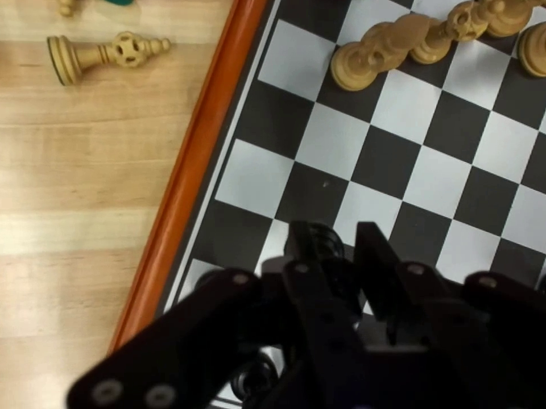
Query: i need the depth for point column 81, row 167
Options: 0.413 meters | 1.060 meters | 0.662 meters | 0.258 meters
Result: 0.258 meters
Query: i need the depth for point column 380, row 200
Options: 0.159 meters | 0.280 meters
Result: 0.280 meters
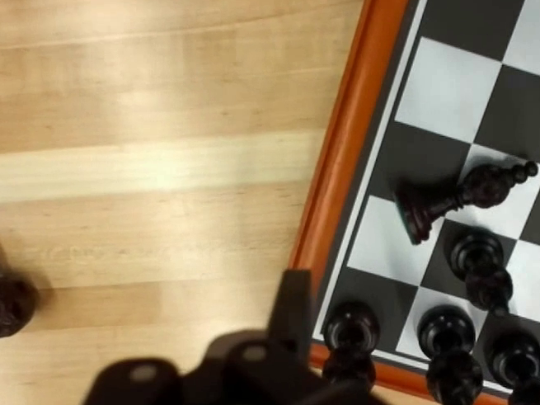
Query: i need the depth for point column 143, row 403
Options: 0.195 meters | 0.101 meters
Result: 0.101 meters
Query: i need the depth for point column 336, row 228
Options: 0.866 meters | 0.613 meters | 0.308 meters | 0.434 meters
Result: 0.308 meters
